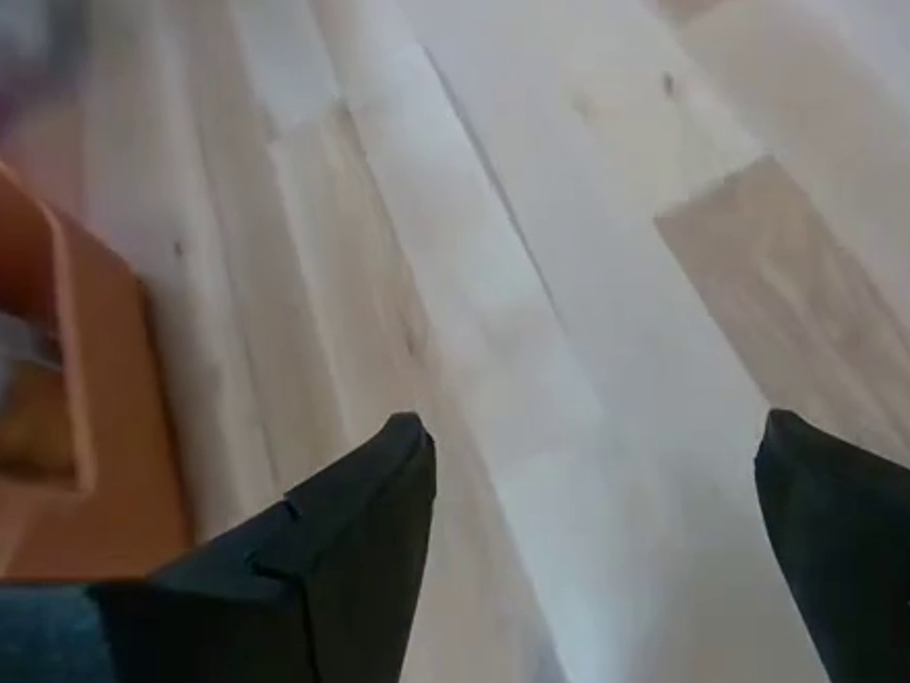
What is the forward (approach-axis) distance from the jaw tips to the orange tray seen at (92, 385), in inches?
Roughly 4.6 in ahead of the tips.

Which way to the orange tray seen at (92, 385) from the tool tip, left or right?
Left, as far as I can tell.

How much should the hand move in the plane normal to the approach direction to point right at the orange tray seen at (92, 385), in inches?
The gripper should go 6.5 in left and 1.7 in down.

